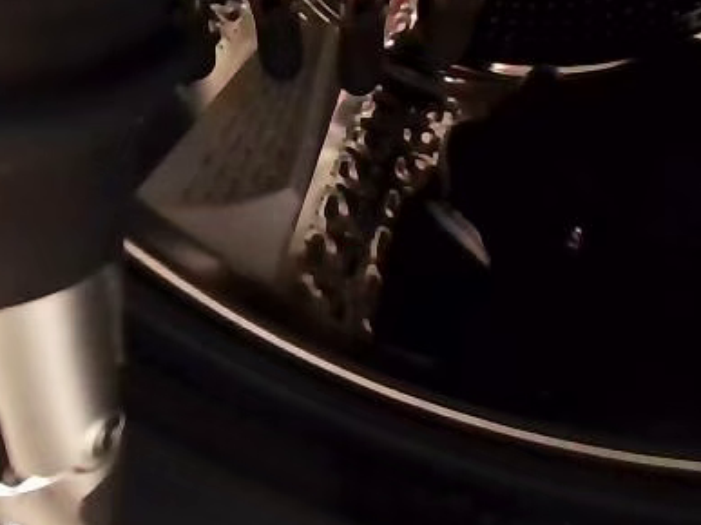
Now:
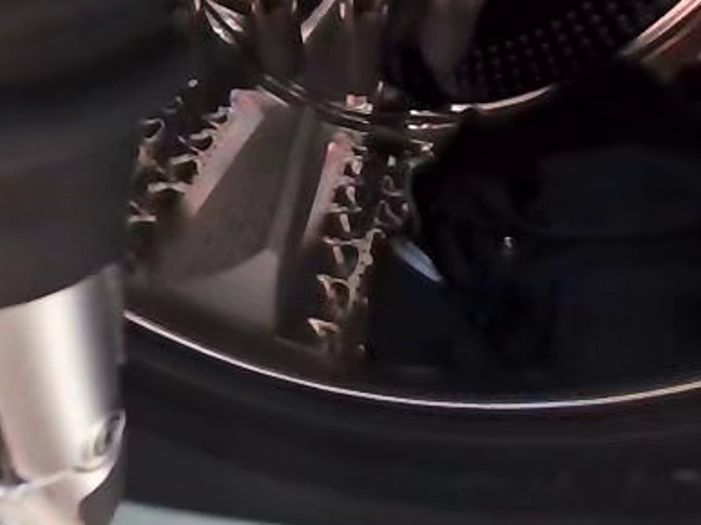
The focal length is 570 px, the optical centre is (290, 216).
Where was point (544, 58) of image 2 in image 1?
[592, 30]
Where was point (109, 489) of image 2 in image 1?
on the gripper
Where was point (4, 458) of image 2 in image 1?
on the gripper
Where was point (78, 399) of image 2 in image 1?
on the gripper
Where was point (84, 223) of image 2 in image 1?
on the gripper
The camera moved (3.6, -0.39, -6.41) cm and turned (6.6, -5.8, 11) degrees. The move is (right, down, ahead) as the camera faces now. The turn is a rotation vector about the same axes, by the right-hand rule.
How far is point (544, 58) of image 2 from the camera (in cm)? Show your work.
Match in image 1: (592, 30)
Lens distortion: small
With the camera's turn undone = (592, 30) rotated by (-6.6, 5.8, -11) degrees = (620, 32)
Shift in x = 620 - 544 = 76 px
Pixels from centre = 620 - 290 = 330 px
Depth = (focal length * move right - pixels from centre * move ahead) / shift = (570 * 3.6 - 330 * (-6.41)) / 76 = (2052 - (-2115.3)) / 76 = 4167.3 / 76 = 54.8 cm
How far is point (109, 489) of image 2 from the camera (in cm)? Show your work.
Match in image 1: it moves with the camera, so can't triangulate
Depth ≈ 8.7 cm
